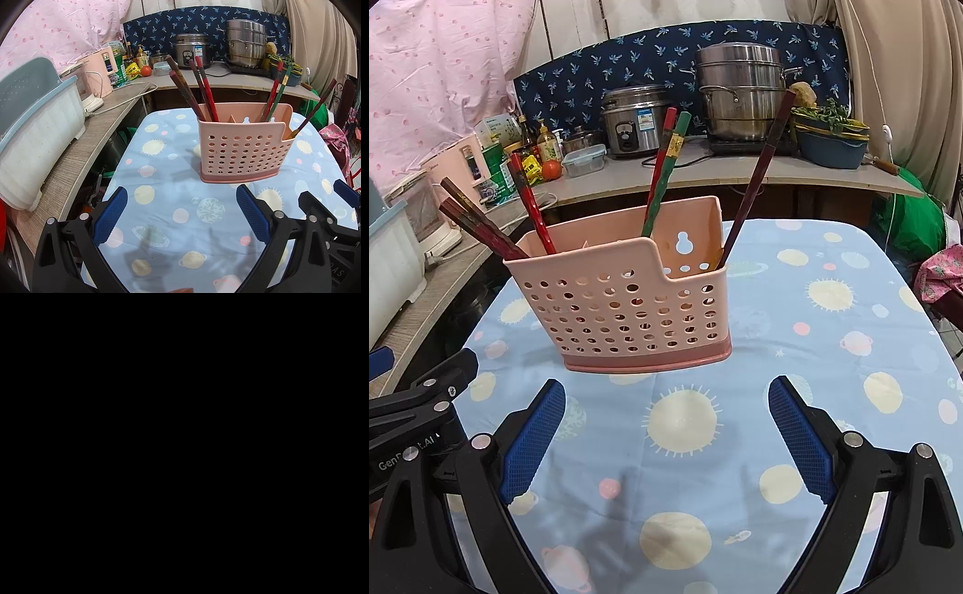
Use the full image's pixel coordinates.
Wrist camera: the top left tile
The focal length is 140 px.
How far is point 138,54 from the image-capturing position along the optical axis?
0.857 metres

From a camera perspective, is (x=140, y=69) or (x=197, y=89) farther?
(x=140, y=69)

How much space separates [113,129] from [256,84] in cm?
69.6

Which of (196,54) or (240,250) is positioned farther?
(196,54)

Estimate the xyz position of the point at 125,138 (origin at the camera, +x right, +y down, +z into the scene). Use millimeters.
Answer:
(-282, -40, 673)

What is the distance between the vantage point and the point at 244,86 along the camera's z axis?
57.9 cm

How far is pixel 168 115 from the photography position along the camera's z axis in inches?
19.62

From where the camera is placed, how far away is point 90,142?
12.76 inches

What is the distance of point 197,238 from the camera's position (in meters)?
0.199

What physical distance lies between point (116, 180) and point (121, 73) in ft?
2.183

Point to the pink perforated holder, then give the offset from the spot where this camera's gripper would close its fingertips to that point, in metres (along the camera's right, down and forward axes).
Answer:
[243,151], offset (0.103, -0.026, 0.080)

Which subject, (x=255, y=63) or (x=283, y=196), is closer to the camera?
(x=283, y=196)

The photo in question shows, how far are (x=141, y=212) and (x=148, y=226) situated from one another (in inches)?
1.31

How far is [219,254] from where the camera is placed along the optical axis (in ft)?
0.557

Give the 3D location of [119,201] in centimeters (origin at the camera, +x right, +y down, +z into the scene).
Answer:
(-4.8, 4.3, 9.5)

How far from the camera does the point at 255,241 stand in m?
0.173

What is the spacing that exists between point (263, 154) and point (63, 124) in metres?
0.460

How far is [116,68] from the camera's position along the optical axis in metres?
0.565
